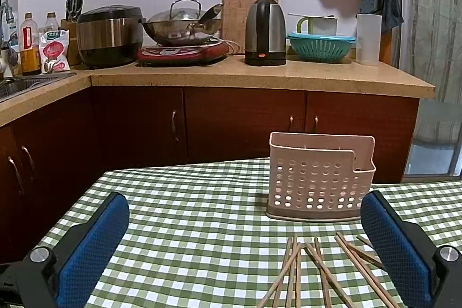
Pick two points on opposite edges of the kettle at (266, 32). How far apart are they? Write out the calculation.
Physical size ≈ 14.2 cm
Edges: (245, 32), (286, 32)
Size in the image = 286 - 245 = 41 px
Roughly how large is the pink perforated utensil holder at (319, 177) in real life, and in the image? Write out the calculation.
Physical size ≈ 15.6 cm
Edges: (319, 221), (323, 134)
Size in the image = sqrt((323 - 319)^2 + (221 - 134)^2) = 87 px
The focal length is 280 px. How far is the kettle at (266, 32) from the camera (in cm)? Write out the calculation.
Depth = focal length * physical size / size in the image = 280 * 14.2 / 41 = 97.0 cm
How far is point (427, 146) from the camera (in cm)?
160.0
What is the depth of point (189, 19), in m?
0.92
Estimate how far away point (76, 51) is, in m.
1.05
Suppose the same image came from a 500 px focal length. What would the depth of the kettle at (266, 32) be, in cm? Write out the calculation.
Depth = focal length * physical size / size in the image = 500 * 14.2 / 41 = 173.2 cm
